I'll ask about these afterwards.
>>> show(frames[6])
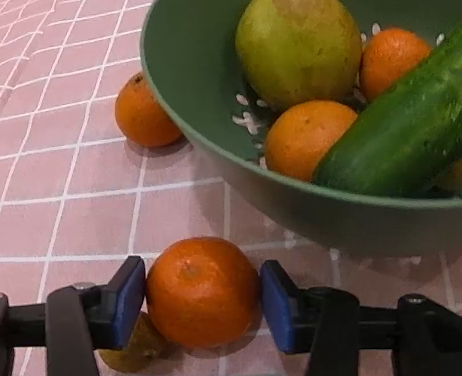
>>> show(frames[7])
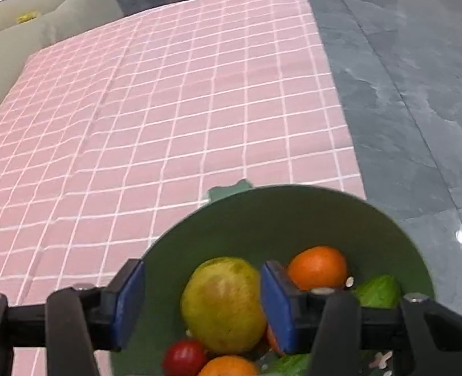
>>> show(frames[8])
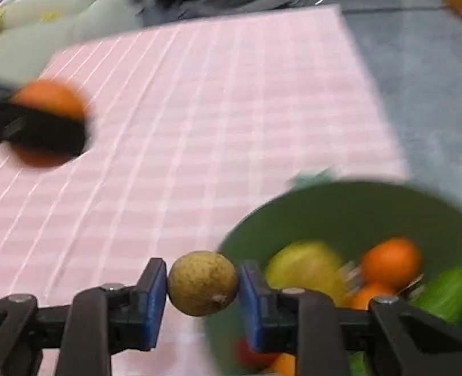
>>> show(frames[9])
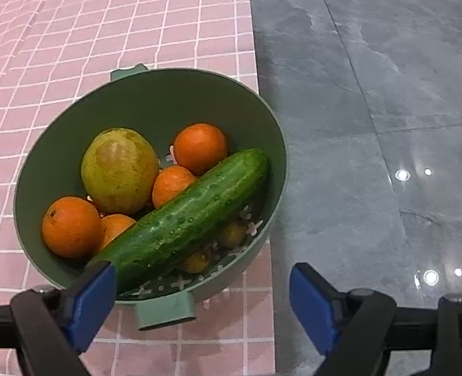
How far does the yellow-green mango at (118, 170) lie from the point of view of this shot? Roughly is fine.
Approximately 32 centimetres.
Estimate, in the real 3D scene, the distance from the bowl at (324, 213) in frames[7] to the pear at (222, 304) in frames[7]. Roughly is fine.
Just about 9 centimetres.
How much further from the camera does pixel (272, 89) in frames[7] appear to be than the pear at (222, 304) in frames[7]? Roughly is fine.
Around 27 centimetres deeper.
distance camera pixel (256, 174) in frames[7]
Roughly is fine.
That's 44 centimetres.
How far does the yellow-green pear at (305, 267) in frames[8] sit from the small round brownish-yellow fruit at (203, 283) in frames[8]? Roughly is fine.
About 15 centimetres apart.
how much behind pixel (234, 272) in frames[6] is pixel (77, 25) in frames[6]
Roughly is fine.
Roughly 21 centimetres.
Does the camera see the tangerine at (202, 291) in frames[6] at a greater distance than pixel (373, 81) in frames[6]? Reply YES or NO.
NO
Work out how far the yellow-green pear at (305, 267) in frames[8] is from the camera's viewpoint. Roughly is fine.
Its depth is about 27 centimetres.
